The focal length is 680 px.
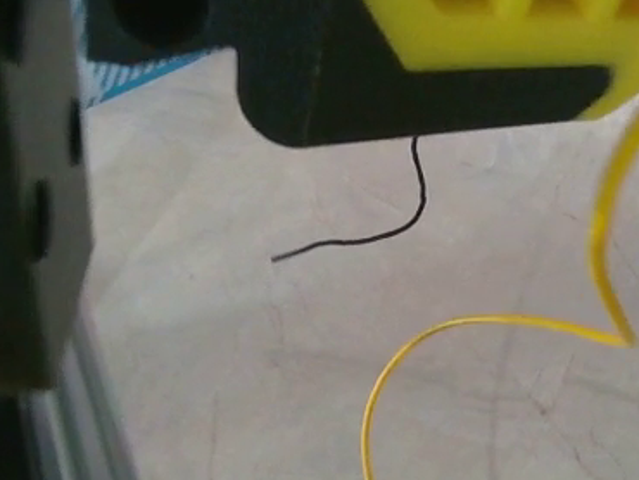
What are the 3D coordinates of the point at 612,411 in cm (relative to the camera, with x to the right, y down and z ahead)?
(10.9, 6.4, 24.0)

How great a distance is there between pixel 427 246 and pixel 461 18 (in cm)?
28.6

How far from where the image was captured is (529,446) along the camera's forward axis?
24.0cm

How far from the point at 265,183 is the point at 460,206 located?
12.3 centimetres

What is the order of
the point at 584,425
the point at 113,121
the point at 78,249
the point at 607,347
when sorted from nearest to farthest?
the point at 78,249 → the point at 584,425 → the point at 607,347 → the point at 113,121

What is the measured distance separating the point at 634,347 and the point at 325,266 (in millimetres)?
153

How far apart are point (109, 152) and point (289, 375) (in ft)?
0.873

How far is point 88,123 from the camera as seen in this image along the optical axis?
53.7 centimetres

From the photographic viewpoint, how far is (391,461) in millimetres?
251

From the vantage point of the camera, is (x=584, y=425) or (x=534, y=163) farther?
(x=534, y=163)

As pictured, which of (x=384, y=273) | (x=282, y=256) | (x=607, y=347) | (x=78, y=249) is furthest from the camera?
(x=282, y=256)

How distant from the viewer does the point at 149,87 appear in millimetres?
555

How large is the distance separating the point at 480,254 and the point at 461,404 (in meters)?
0.086

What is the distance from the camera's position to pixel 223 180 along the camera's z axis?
0.429 m

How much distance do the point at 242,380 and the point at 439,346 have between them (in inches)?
3.51

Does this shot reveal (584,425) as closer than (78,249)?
No

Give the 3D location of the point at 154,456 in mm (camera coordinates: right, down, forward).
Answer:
(-69, 91, 285)

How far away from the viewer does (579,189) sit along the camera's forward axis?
13.23 inches

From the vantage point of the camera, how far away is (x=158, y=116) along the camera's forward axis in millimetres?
517

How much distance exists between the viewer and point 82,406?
31.8 cm

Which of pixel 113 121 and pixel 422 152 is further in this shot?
pixel 113 121

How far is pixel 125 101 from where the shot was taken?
55.1 cm

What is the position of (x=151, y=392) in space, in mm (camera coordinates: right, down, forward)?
(-76, 70, 312)
